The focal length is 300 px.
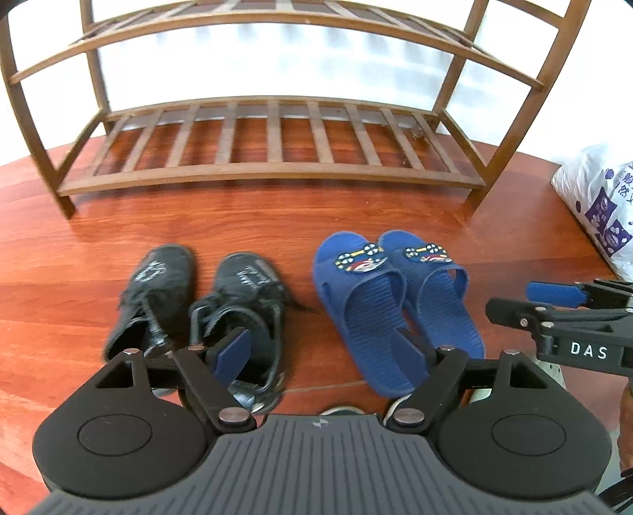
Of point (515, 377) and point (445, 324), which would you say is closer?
point (515, 377)

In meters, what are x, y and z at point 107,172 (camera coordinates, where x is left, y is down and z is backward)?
(0.369, -0.150, -0.393)

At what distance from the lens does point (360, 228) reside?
1.303ft

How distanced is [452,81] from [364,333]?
506 millimetres

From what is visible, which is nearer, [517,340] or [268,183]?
[517,340]

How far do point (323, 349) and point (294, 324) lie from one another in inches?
1.60

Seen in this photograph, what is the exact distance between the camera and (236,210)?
38.3 centimetres

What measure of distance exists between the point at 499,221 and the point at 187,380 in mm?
537

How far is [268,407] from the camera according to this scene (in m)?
0.24

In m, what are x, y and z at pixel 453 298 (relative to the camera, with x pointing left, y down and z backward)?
(-0.156, 0.045, -0.330)

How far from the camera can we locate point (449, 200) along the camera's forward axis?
464 mm

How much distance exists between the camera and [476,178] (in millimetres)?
424

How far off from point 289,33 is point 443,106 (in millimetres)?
334

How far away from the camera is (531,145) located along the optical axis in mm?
636

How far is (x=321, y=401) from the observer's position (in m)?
0.27

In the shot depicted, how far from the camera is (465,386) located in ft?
0.28

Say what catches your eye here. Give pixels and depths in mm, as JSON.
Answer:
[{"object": "glossy red-brown wood floor", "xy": [79, 253], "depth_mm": 305}, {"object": "slatted wooden rack", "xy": [273, 138], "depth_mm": 403}, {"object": "shoe rack", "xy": [273, 174], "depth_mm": 359}]

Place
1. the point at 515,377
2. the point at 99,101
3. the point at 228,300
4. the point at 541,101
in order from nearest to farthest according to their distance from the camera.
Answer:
the point at 515,377 < the point at 228,300 < the point at 541,101 < the point at 99,101
